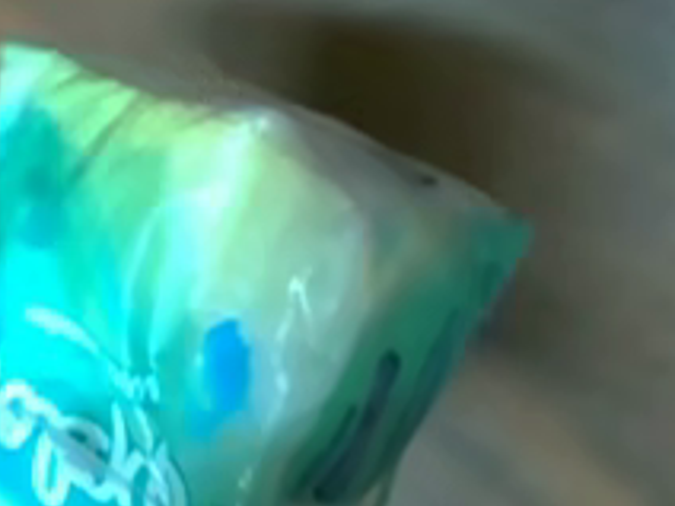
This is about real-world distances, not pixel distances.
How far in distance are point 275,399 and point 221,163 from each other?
2.0cm

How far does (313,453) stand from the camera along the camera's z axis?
8.7 centimetres

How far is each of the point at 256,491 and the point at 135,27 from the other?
0.093m

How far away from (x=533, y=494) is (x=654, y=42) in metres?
0.068

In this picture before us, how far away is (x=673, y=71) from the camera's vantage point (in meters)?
0.142

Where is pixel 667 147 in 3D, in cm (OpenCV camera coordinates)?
(4.4, -1.4, 14.5)

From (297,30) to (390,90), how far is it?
0.053ft

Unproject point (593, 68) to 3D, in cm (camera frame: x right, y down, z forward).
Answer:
(3.4, -2.5, 14.4)

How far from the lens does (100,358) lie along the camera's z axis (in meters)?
0.095

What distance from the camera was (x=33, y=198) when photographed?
0.100 m

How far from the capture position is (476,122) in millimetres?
149

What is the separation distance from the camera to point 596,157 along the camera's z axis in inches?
5.77

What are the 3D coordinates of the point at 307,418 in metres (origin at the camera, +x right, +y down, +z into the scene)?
(-0.003, 0.014, 0.085)

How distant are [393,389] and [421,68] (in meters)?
0.066

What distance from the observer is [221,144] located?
8.5 centimetres

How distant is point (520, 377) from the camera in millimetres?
156

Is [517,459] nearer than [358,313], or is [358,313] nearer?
[358,313]

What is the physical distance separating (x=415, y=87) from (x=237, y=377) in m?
0.076

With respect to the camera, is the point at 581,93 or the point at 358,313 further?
the point at 581,93

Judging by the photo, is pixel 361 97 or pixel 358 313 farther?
pixel 361 97

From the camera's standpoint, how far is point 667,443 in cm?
15.4
